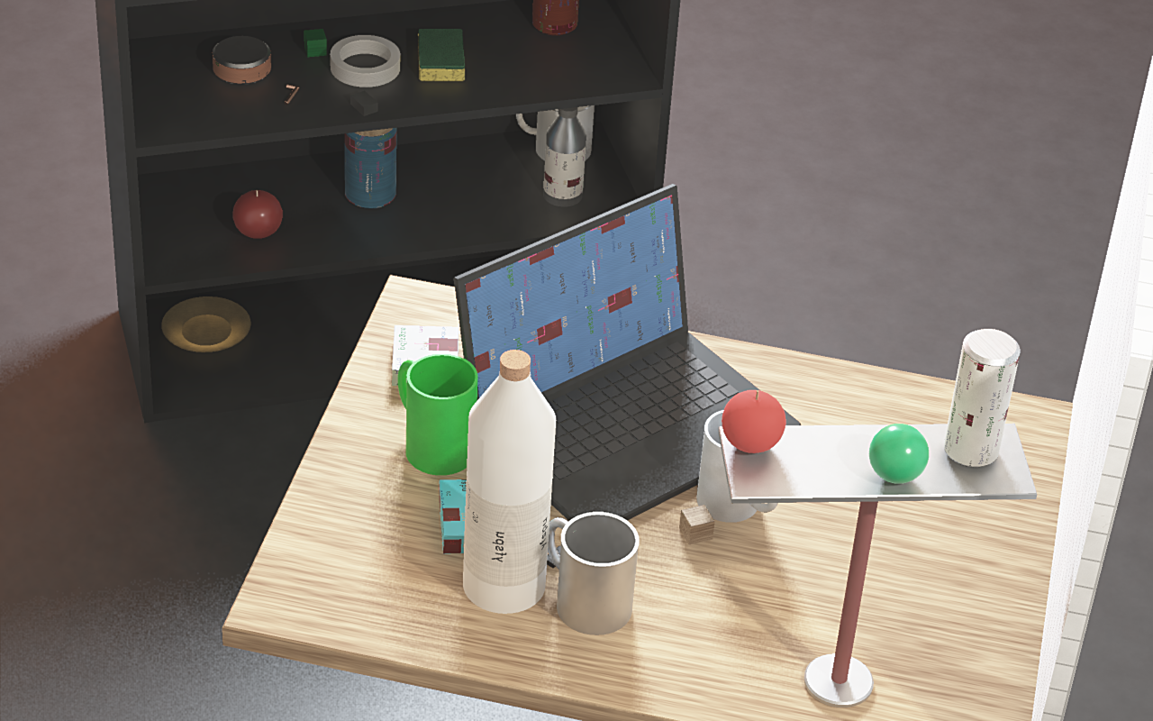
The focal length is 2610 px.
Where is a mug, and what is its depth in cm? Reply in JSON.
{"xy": [594, 571], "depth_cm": 266.5}
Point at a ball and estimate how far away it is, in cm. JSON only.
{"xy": [899, 453], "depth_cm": 242.8}
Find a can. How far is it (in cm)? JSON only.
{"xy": [981, 397], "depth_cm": 243.0}
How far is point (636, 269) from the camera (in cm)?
301.4
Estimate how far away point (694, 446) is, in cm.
294.3
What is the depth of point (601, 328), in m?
3.012
